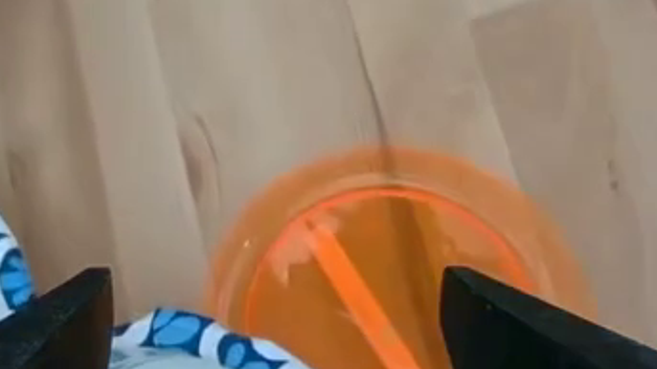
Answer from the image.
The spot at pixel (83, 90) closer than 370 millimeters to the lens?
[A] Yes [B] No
A
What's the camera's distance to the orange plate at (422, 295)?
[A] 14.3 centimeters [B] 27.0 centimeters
B
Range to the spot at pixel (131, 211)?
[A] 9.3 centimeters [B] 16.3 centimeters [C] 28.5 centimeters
C
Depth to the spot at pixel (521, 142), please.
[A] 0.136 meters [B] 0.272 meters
B
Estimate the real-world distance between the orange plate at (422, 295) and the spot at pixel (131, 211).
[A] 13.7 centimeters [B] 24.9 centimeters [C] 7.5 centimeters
A
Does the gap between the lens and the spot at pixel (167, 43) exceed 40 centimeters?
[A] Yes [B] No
B
